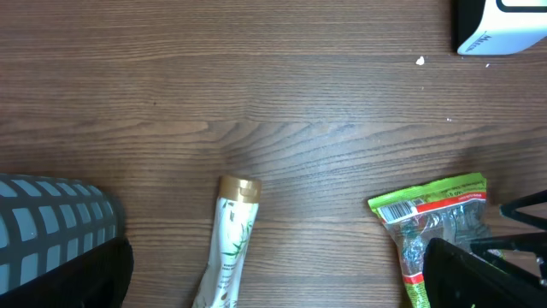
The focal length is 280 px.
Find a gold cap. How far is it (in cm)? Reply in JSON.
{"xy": [240, 188], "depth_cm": 30.3}
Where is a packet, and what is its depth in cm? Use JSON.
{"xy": [433, 210], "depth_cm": 33.2}
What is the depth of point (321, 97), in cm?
35.9
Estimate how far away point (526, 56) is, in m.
0.365
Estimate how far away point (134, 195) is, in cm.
34.8
